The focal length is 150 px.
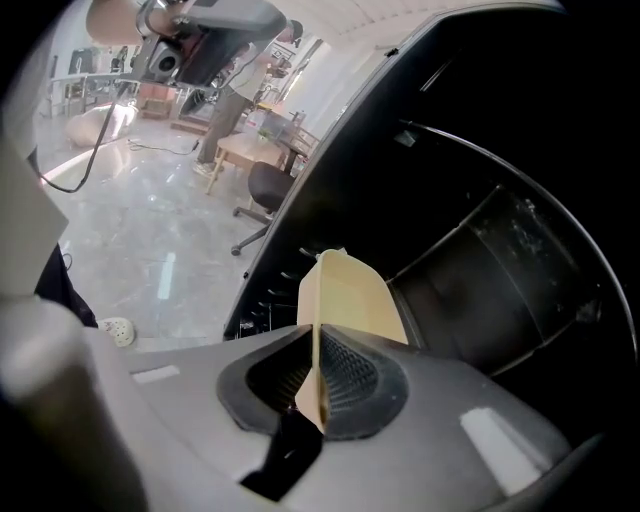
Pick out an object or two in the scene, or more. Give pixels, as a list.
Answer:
- container (345, 301)

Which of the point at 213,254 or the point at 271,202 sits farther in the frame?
the point at 213,254

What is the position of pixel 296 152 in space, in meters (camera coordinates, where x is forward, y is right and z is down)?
(0.989, -0.156, -0.731)

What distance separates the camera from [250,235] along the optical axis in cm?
107.1

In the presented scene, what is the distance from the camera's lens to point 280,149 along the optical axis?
1.472 m

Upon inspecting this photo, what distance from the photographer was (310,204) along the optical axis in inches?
6.95

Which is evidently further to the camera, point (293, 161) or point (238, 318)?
point (293, 161)

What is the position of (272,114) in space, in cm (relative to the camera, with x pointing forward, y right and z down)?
(181.5, -70.2, -213.7)

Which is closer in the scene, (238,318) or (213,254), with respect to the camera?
(238,318)

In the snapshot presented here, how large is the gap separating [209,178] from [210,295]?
3.906 ft

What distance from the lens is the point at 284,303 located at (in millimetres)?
356

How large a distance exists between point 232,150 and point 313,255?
3.856 feet

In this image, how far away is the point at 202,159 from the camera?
1.135 metres

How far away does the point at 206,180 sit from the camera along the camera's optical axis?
3.837ft

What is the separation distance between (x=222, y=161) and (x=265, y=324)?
1.197 meters

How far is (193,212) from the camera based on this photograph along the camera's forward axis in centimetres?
90.3

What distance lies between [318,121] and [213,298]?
261.0 centimetres

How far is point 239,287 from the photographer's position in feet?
2.573
